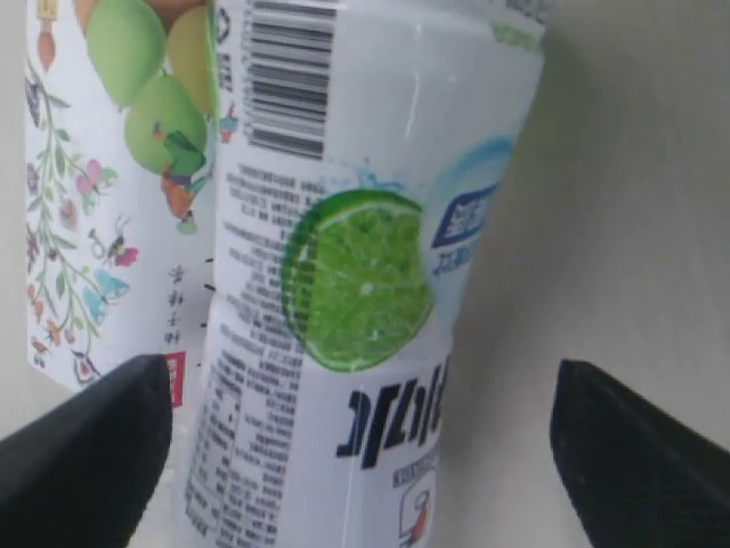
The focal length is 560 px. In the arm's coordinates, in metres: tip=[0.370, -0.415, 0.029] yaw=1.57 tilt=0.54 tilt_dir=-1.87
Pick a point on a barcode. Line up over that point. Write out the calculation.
Barcode: pixel (284, 80)
Going straight down, the gripper lands at: (370, 398)
Gap right in the picture ≈ -0.007 m
Gap up in the picture ≈ 0.064 m
Picture right, in the arm's axes = (cos(yaw), sin(yaw)) = (cos(1.57), sin(1.57)) = (0.001, 1.000)
Picture up, in the arm's axes = (-sin(yaw), cos(yaw)) = (-1.000, 0.001)
Move = gap right × picture right + gap up × picture up = -0.007 × (0.001, 1.000) + 0.064 × (-1.000, 0.001) = (-0.064, -0.007) m
Goal = tip + move = (0.370, -0.415) + (-0.064, -0.007) = (0.306, -0.422) m
Length of the move = √((-0.064)² + (-0.007)²) = 0.064 m
Already lined up (within 0.02 m)? 0.064 ≥ 0.02, so no
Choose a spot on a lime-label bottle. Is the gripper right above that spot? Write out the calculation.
Lime-label bottle: pixel (366, 284)
Going straight down, the gripper lands at: (370, 398)
Gap right in the picture ≈ 0.004 m
Gap up in the picture ≈ 0.028 m
Picture right, in the arm's axes = (cos(yaw), sin(yaw)) = (cos(1.57), sin(1.57)) = (0.001, 1.000)
Picture up, in the arm's axes = (-sin(yaw), cos(yaw)) = (-1.000, 0.001)
Move = gap right × picture right + gap up × picture up = 0.004 × (0.001, 1.000) + 0.028 × (-1.000, 0.001) = (-0.028, 0.004) m
Goal = tip + move = (0.370, -0.415) + (-0.028, 0.004) = (0.342, -0.411) m
Length of the move = √((-0.028)² + 0.004²) = 0.028 m
Lined up (within 0.02 m)? 0.028 ≥ 0.02, so no
